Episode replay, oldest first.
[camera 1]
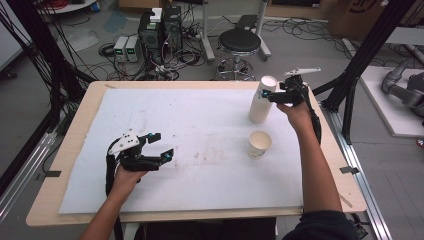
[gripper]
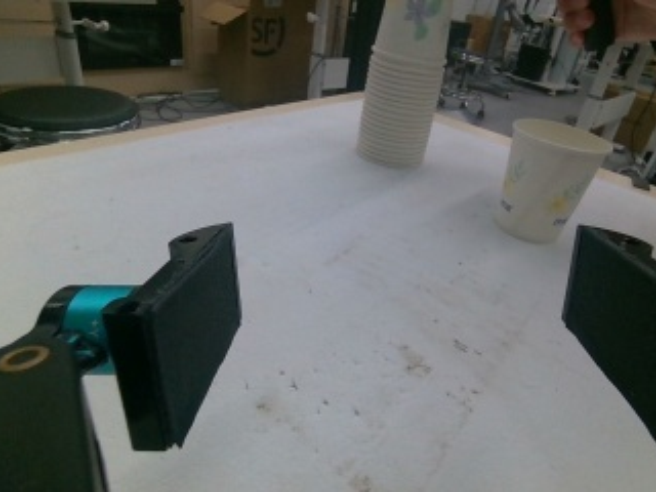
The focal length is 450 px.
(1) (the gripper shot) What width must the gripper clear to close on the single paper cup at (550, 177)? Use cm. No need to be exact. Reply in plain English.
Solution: From the image, the width of the single paper cup at (550, 177) is estimated at 6 cm.
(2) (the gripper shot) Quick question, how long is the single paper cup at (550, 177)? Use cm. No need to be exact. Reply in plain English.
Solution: The longest side of the single paper cup at (550, 177) is approximately 10 cm.
